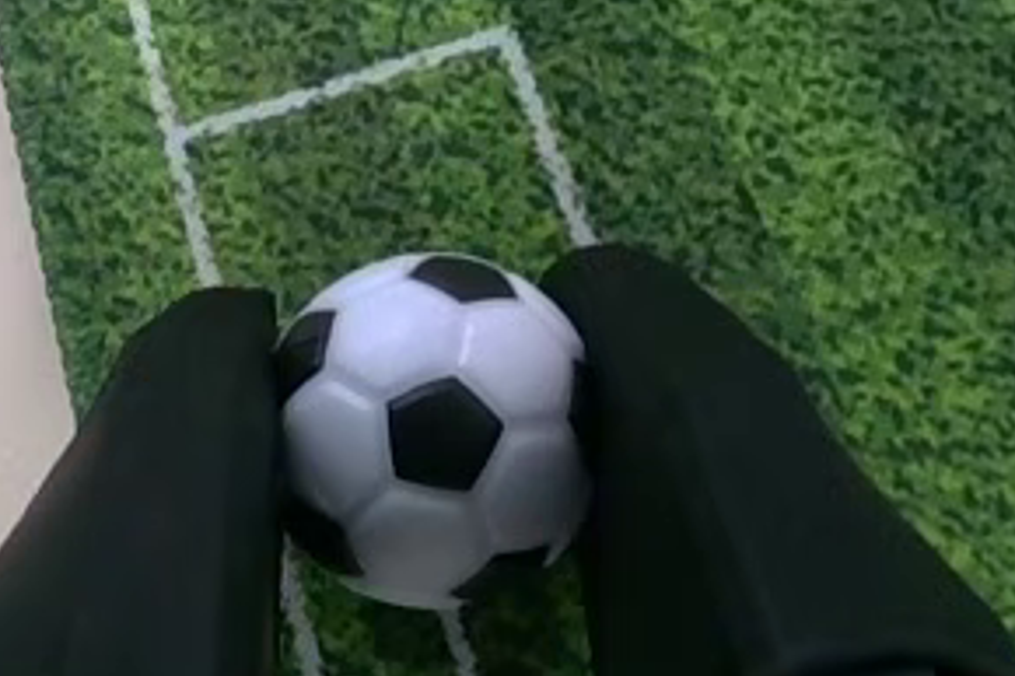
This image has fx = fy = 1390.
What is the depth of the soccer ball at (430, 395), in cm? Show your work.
Physical size ≈ 2.2 cm
Edges: (424, 256), (440, 609)
Size in the image = √((440 - 424)² + (609 - 256)²) = 353 px
Depth = focal length × physical size / size in the image = 1390 × 2.2 / 353 = 8.7 cm
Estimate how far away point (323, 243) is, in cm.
11.4
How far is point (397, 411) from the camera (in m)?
0.08
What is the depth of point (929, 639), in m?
0.06
